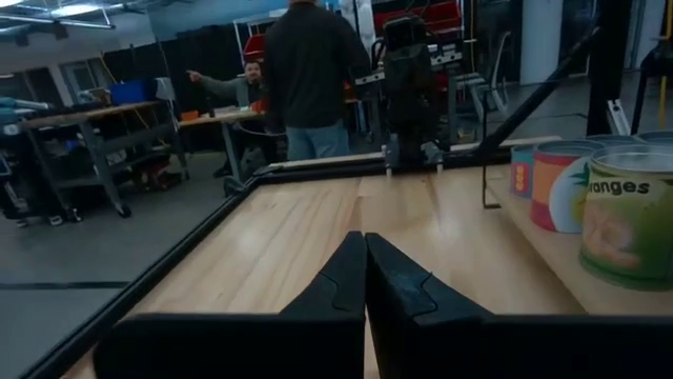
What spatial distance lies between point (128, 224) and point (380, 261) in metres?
3.711

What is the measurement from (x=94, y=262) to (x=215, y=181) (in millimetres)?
1660

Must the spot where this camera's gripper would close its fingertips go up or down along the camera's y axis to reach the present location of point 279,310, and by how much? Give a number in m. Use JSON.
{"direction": "down", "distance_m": 0.112}

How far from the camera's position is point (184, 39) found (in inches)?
174.51

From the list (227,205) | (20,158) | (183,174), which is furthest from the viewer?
(183,174)

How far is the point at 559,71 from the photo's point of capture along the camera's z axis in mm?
640

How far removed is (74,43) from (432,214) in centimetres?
589.8

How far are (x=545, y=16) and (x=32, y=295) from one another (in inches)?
241.73

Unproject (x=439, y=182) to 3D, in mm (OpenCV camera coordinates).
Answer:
(197, -20, 668)

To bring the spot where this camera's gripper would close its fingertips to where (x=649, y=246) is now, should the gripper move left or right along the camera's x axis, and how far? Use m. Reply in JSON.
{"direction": "right", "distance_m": 0.226}

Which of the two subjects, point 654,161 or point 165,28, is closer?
point 654,161

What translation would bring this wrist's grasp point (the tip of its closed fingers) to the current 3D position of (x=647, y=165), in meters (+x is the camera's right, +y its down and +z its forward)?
(0.226, -0.040, 0.148)

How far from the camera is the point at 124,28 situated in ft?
15.225

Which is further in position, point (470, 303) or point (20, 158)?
point (20, 158)

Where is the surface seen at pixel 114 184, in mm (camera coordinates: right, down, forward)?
(-2354, -84, 3539)

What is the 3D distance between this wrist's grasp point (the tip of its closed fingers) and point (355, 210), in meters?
0.492

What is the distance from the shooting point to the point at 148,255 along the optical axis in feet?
8.336

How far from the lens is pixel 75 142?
3.630 meters

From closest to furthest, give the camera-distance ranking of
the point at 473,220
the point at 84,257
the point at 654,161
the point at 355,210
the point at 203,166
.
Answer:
1. the point at 654,161
2. the point at 473,220
3. the point at 355,210
4. the point at 84,257
5. the point at 203,166

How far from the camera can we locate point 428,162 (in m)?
0.737

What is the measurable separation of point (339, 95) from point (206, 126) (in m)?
2.191

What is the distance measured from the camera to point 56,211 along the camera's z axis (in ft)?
11.789

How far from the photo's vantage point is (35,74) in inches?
174.45

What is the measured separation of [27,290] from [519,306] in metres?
3.134

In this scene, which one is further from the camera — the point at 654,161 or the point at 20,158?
the point at 20,158

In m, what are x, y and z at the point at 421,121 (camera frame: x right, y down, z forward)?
(0.171, -0.148, 0.706)

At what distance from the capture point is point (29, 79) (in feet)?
14.458
